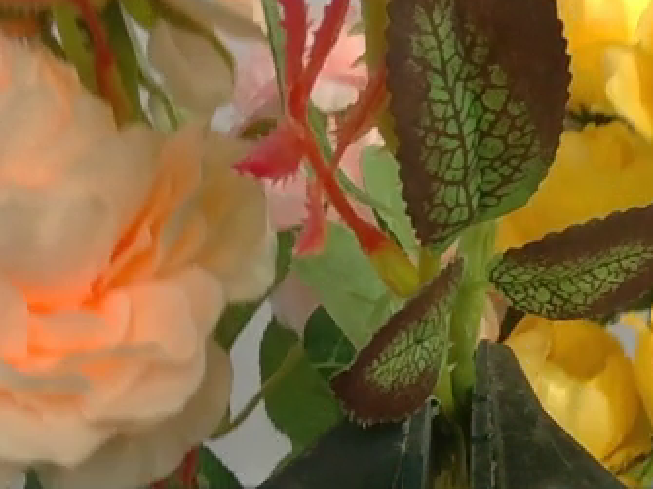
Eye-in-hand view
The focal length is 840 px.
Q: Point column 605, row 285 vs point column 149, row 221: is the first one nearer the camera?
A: Yes.
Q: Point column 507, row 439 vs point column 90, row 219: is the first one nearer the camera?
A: Yes.
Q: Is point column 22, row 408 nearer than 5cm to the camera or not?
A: No.
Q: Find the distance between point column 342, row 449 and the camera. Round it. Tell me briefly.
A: About 10cm from the camera.
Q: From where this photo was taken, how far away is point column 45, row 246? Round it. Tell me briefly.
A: I'd estimate 11cm.
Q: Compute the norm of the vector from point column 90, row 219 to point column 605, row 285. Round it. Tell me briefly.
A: Approximately 7cm.
